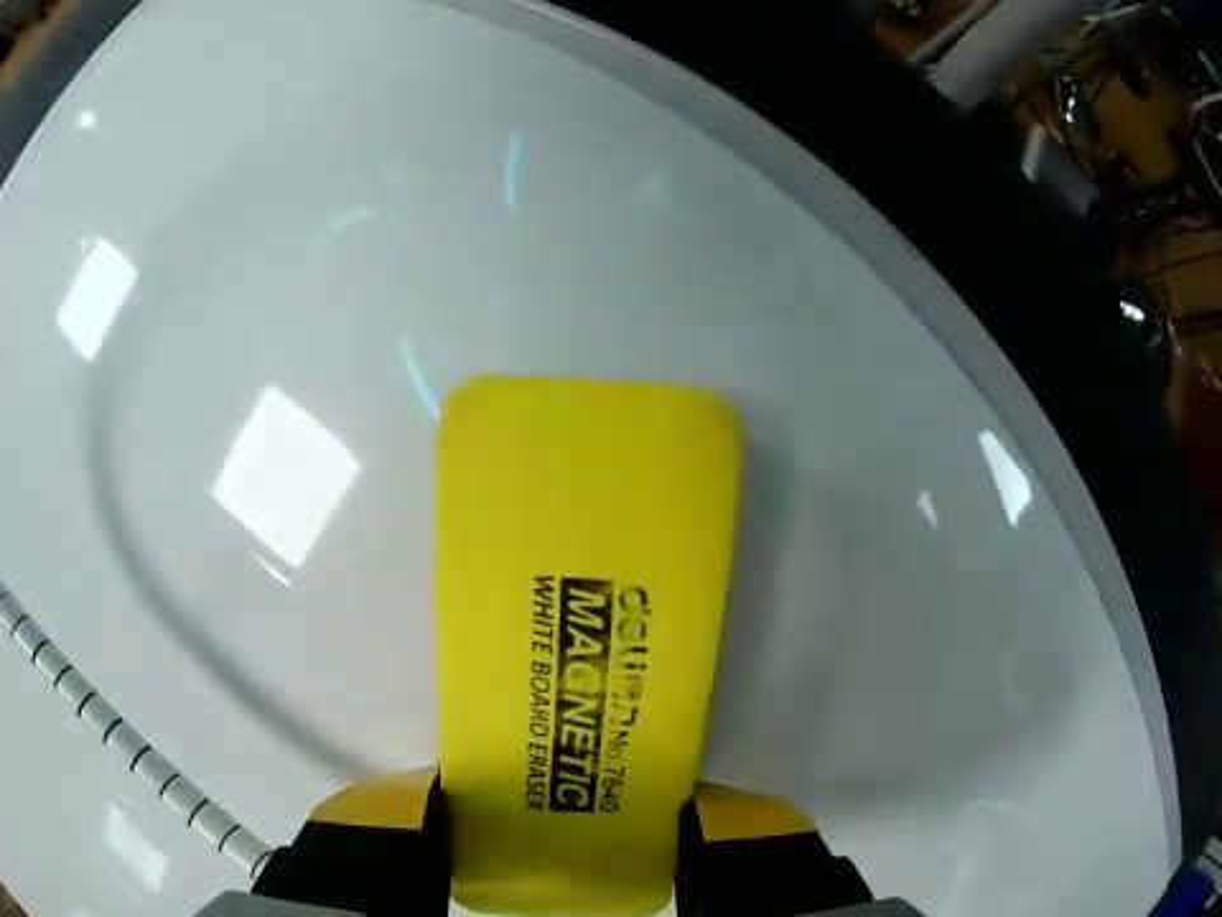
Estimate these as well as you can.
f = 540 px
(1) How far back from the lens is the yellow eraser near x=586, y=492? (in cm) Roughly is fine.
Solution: The camera is 8 cm from the yellow eraser near x=586, y=492.
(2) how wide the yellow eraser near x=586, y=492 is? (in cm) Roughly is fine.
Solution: About 4 cm.
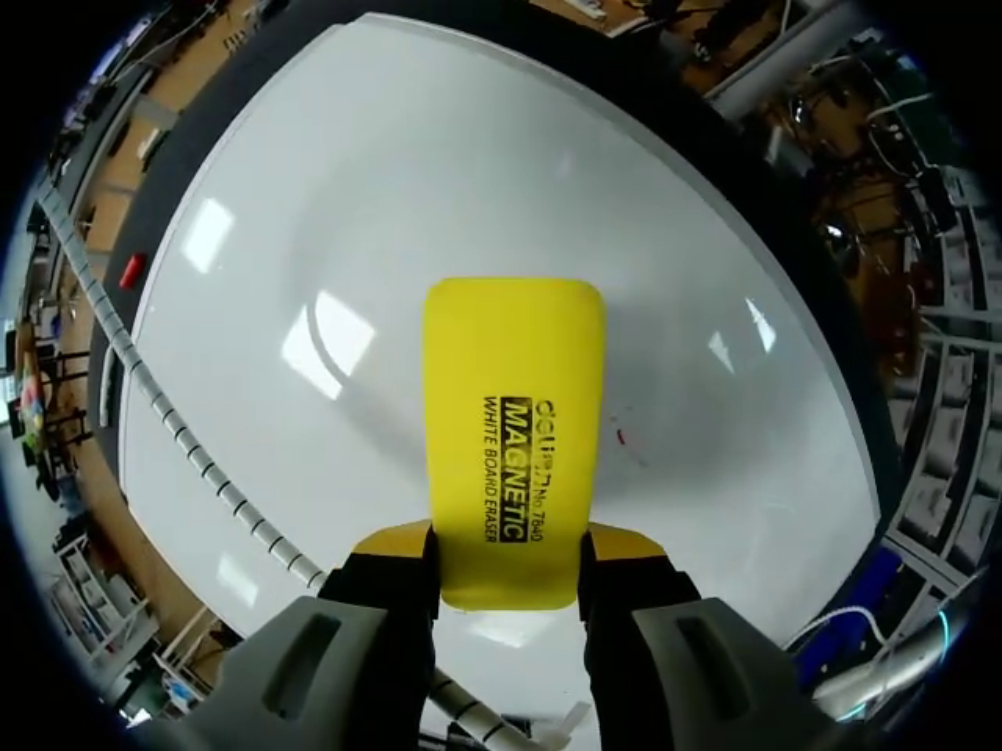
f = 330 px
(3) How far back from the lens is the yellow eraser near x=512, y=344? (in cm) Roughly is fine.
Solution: The camera is 8 cm from the yellow eraser near x=512, y=344.
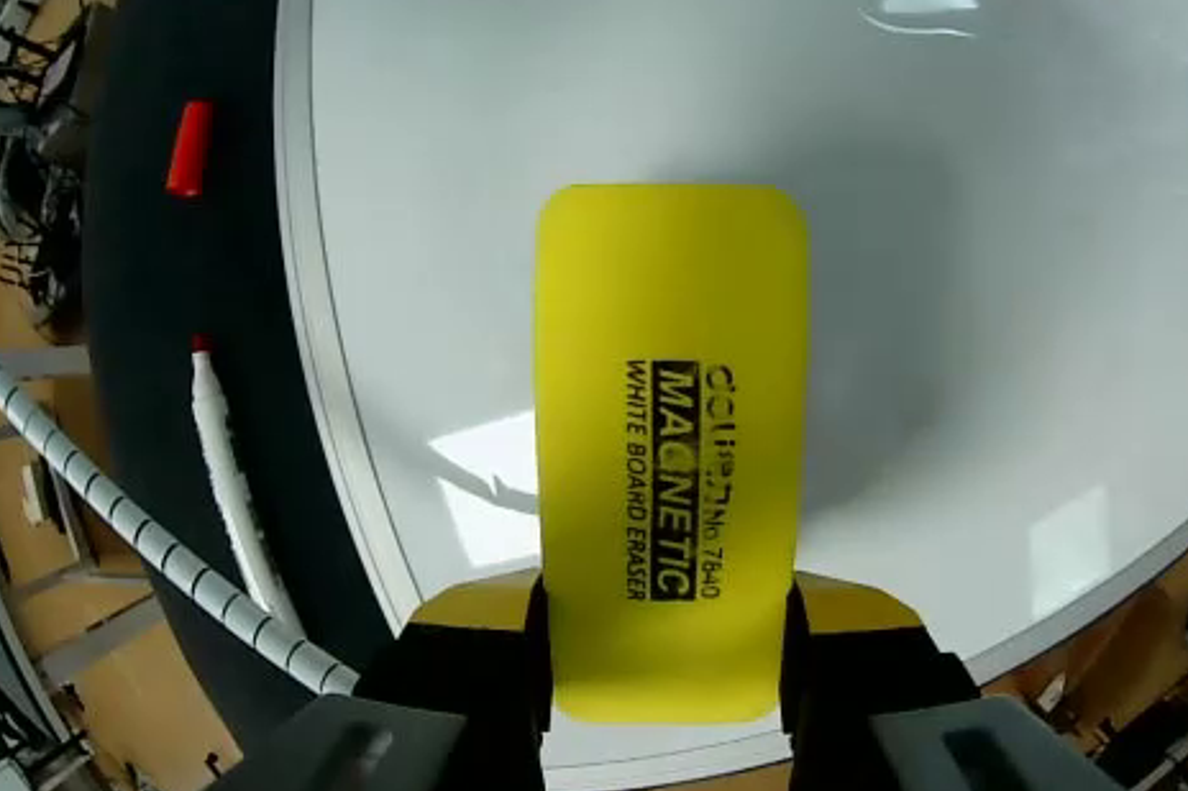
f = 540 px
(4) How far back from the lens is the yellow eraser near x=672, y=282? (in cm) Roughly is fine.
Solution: The camera is 8 cm from the yellow eraser near x=672, y=282.
